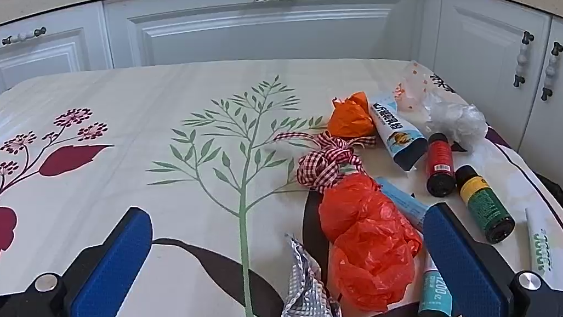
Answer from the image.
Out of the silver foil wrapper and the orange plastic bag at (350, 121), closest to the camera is the silver foil wrapper.
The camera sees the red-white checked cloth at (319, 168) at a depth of 9 in.
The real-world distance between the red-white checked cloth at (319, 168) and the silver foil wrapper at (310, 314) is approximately 4 in.
